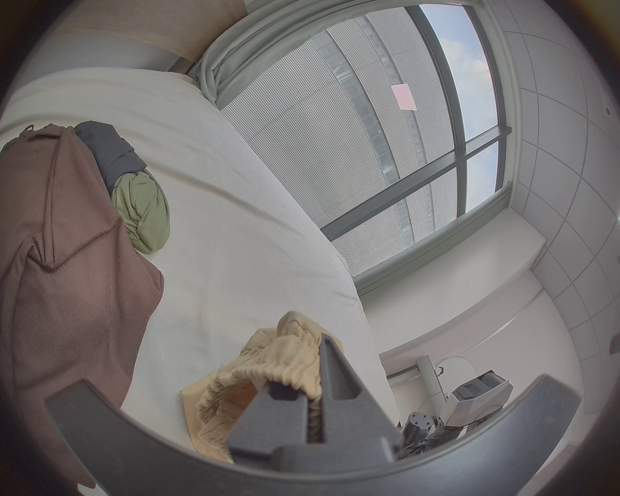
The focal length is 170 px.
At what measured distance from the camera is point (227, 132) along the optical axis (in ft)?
2.224

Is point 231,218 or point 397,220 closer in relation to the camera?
point 231,218

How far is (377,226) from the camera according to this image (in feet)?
5.145

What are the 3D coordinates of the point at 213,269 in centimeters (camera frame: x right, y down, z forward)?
(-18.3, 3.9, 29.0)

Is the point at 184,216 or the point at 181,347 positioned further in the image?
the point at 184,216

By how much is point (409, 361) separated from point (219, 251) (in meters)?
2.509

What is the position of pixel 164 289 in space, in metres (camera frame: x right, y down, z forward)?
(-0.208, 0.059, 0.190)

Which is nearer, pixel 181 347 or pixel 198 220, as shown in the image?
pixel 181 347

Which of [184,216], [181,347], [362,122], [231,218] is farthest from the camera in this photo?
[362,122]

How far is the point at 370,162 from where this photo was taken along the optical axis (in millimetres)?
1231

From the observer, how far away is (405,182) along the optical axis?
132.6 centimetres

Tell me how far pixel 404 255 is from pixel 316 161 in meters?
1.362

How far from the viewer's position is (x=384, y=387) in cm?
75.2

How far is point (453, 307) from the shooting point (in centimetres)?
144.9

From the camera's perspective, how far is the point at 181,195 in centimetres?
29.1

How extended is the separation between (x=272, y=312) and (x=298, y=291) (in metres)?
0.169

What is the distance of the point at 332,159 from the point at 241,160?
0.776m

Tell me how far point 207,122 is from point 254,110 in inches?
21.24

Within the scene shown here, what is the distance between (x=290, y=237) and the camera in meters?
0.704

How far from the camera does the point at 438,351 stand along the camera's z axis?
1.649 m

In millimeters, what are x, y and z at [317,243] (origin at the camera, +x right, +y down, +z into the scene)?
(54, -29, 1079)

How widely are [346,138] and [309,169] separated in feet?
1.180

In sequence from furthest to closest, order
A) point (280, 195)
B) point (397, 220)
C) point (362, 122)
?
point (397, 220), point (362, 122), point (280, 195)
